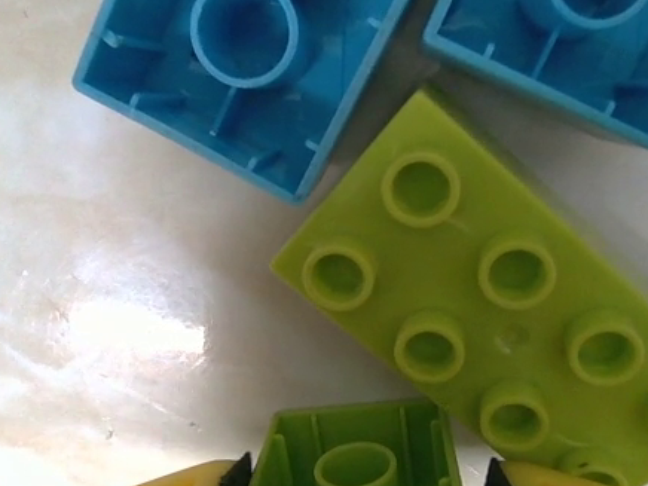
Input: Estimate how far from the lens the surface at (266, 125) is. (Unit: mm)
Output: 89 millimeters
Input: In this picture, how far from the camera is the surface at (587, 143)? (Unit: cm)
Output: 9.1 centimeters
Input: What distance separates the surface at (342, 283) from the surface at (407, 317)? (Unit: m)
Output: 0.010 meters
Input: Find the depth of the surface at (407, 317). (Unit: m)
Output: 0.081 meters
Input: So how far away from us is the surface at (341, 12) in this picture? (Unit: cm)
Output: 8.5 centimeters
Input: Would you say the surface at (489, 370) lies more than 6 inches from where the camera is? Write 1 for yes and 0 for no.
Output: 0
